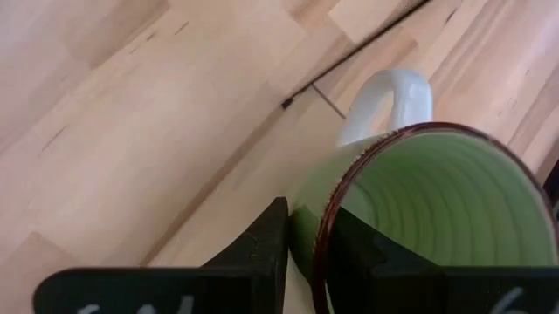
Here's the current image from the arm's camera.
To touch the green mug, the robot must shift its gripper 6cm right, 0cm up and 2cm forward.
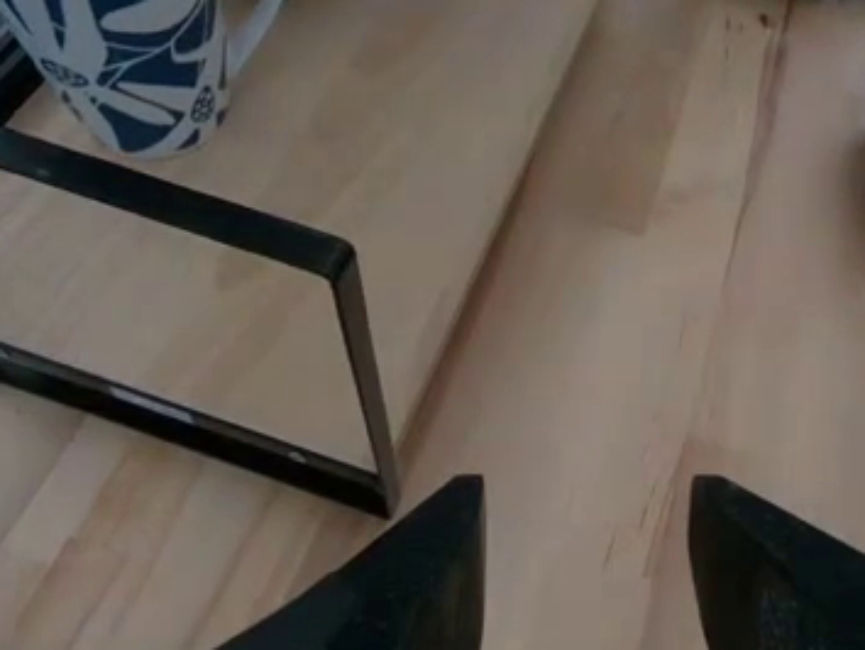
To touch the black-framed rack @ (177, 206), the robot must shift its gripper 9cm left, 3cm up and 8cm forward.
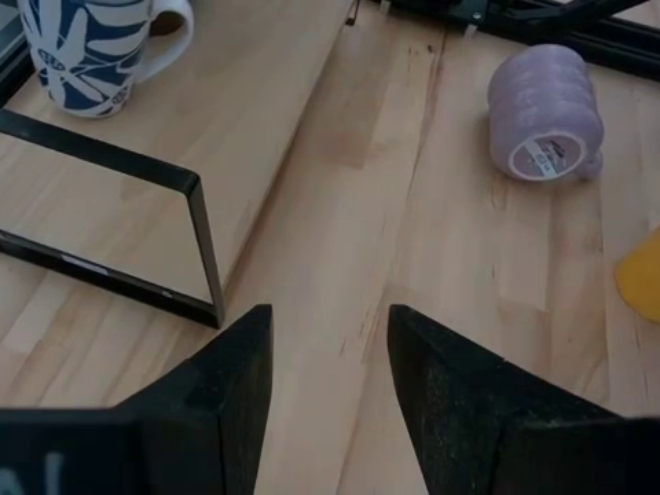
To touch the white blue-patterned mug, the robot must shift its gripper 15cm left, 8cm up and 23cm forward.
